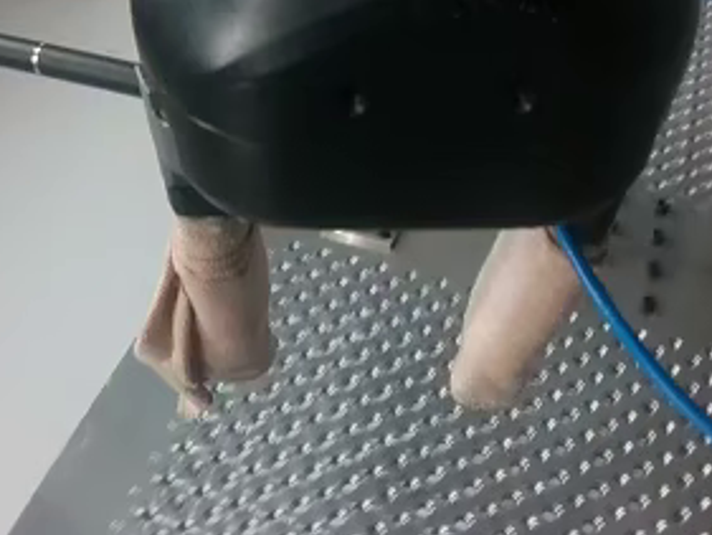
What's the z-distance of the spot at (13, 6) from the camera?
About 189.1 cm.
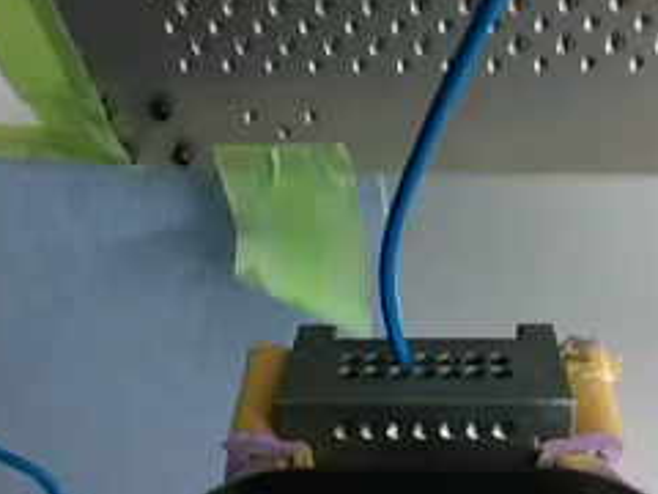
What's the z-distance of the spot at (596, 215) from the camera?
About 42.4 cm.
